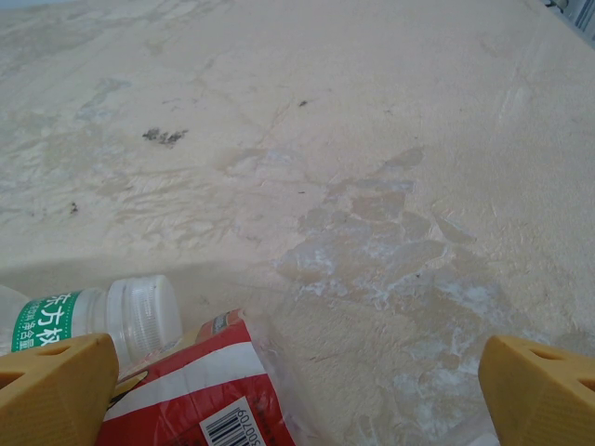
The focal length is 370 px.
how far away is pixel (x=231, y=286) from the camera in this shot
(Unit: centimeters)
17.6

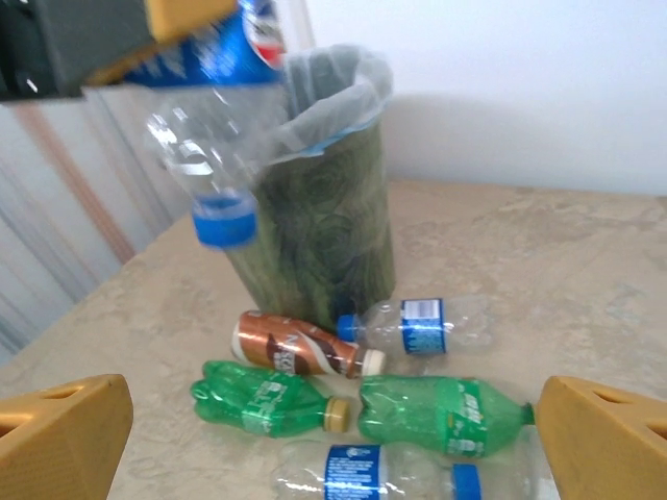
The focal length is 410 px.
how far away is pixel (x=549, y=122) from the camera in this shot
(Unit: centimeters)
57.0

